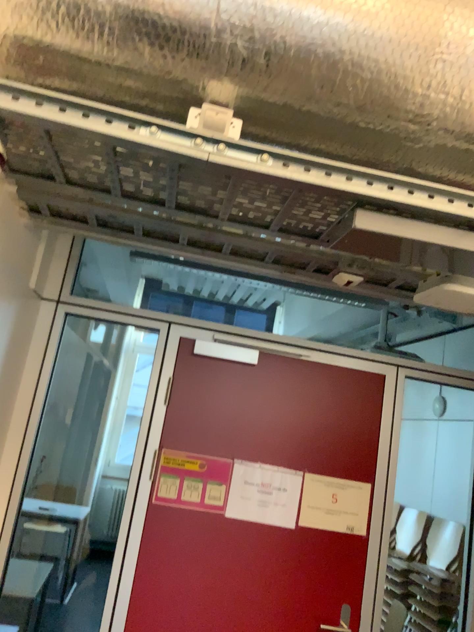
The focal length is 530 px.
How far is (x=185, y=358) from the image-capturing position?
226 cm

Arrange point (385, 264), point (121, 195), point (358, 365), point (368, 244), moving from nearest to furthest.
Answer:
1. point (368, 244)
2. point (121, 195)
3. point (385, 264)
4. point (358, 365)

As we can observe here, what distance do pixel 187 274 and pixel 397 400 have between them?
5.38ft

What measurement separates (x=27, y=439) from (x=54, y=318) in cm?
50

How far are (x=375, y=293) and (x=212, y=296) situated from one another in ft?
5.65

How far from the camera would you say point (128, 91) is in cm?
127

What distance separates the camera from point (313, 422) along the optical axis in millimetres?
2289

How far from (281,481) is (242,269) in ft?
3.08

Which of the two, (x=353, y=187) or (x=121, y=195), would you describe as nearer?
(x=353, y=187)

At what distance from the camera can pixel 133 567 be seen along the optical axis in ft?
6.76

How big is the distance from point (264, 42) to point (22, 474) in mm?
1848

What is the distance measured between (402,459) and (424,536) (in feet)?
2.39

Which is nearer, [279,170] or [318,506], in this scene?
[279,170]

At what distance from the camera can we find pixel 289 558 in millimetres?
2164

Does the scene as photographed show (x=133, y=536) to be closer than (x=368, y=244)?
No

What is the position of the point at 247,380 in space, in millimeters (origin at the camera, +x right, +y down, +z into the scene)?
(46, 307, 2283)

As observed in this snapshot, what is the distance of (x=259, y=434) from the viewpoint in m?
2.24

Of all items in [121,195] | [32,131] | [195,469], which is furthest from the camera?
[195,469]

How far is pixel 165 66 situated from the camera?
3.85 ft

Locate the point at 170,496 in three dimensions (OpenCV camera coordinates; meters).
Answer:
(-0.27, 0.76, 2.15)

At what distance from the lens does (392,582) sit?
13.3ft

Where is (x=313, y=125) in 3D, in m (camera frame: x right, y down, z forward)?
(0.19, -0.44, 1.28)

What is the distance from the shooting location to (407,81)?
118 cm
